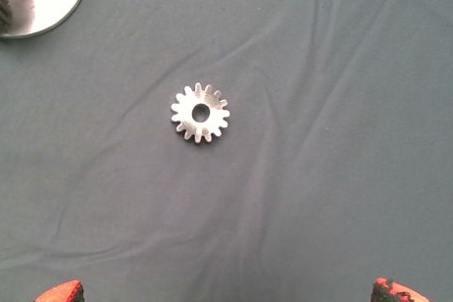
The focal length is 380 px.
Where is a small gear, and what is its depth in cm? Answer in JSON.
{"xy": [197, 103], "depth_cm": 32.4}
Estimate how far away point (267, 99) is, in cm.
35.6
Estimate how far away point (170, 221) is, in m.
0.360
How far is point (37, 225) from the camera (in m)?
0.347
